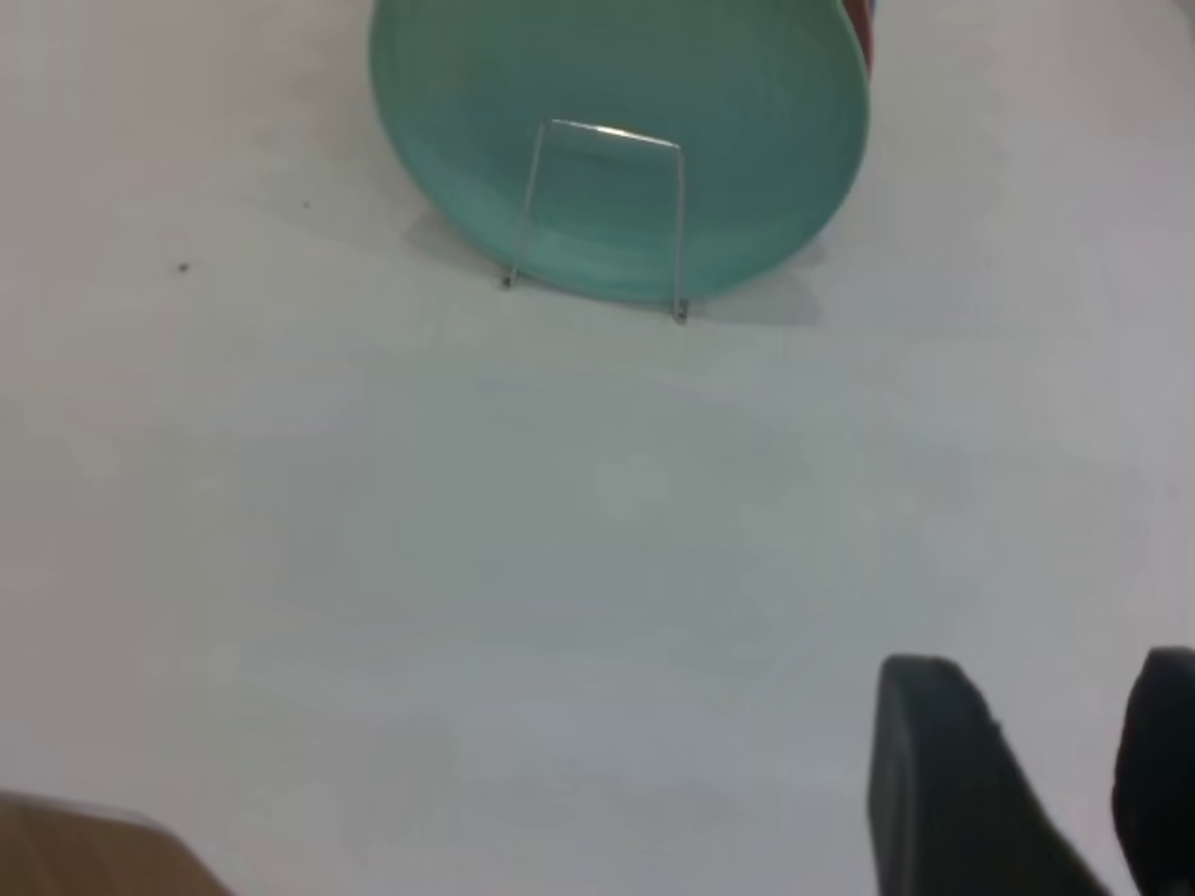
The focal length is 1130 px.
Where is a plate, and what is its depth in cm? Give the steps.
Location: (617, 56)
Edges: (400, 160), (861, 160)
Size in the image = 861 - 400 = 461 px
True size ~ 20.8 cm
Depth = focal length * true size / size in the image = 1130 * 20.8 / 461 = 51.0 cm
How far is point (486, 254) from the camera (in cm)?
55.6
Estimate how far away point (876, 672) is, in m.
0.452
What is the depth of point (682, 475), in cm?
49.6
